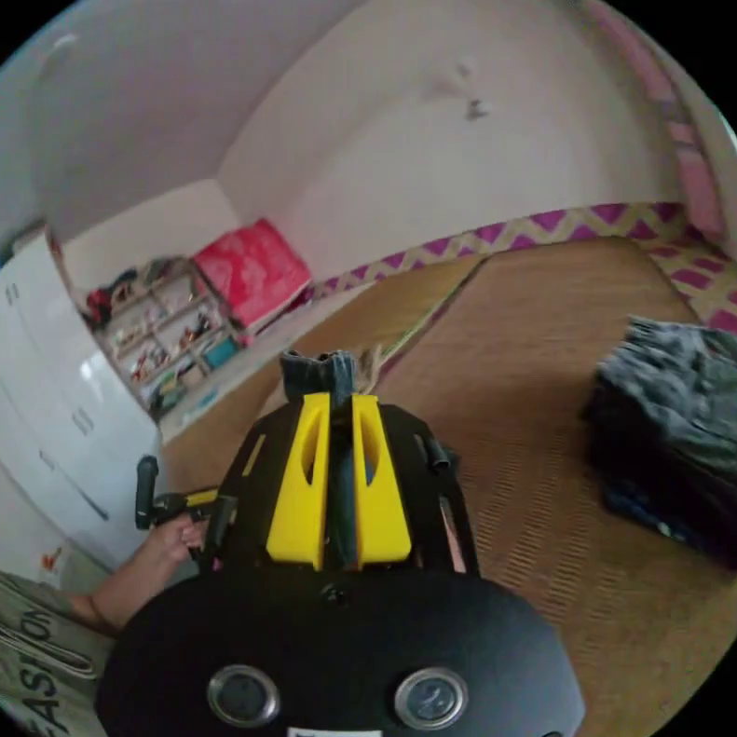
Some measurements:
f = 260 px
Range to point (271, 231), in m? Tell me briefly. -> Point (271, 231) lies at roughly 2.88 metres from the camera.
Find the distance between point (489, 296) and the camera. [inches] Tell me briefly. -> The distance between the lens and point (489, 296) is 43 inches.
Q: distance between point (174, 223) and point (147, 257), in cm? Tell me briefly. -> Between point (174, 223) and point (147, 257), the distance is 57 centimetres.
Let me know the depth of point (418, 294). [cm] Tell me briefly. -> Point (418, 294) sits 150 centimetres from the camera.
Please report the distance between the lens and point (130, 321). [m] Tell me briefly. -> In this image, the depth of point (130, 321) is roughly 2.22 metres.
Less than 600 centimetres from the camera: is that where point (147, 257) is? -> Yes
